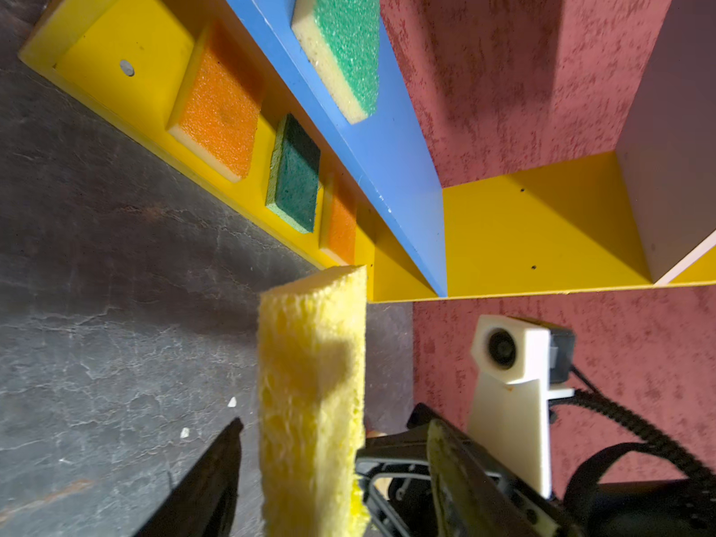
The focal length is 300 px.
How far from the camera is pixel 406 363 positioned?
2.476ft

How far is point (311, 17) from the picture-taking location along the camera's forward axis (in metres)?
0.152

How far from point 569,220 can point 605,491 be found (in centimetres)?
37.7

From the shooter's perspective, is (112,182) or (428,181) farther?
(428,181)

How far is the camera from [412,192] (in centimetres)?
37.1

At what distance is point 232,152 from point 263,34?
13.1 cm

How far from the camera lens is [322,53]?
16.7cm

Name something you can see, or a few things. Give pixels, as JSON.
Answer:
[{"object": "sponge", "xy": [311, 395]}]

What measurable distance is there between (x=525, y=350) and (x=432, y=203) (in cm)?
34.9

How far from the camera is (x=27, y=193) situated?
0.155 meters

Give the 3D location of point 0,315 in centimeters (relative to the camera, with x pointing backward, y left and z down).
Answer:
(-14.2, 18.5, 2.3)

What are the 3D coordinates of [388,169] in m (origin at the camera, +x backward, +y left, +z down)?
(-0.290, -0.028, -0.088)

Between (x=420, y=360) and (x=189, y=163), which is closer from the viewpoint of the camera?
(x=189, y=163)

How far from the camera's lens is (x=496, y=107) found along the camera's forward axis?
57.6cm

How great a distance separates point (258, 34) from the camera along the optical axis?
143 millimetres

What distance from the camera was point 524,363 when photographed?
0.543ft

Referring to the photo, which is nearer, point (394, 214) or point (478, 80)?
point (394, 214)

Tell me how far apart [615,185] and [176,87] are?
568mm
